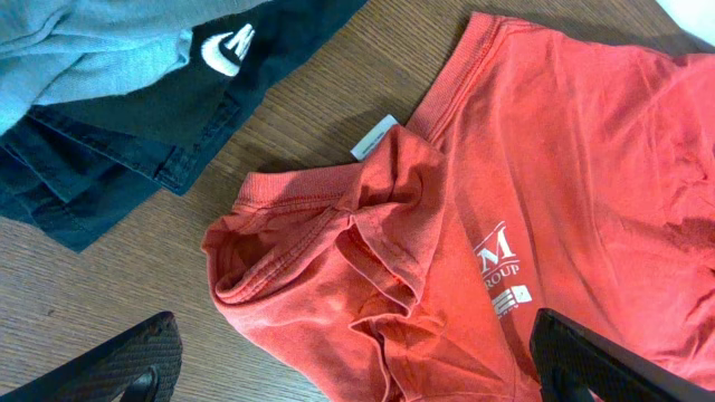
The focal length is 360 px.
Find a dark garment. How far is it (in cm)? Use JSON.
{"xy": [83, 171], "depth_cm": 15.5}
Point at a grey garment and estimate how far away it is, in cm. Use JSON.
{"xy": [87, 49], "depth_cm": 11.4}
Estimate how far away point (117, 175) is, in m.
0.169
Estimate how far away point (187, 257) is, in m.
0.197
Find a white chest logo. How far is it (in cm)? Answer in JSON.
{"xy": [219, 63], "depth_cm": 14.7}
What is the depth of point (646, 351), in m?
0.321
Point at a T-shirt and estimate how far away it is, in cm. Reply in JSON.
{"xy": [522, 206], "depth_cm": 25.4}
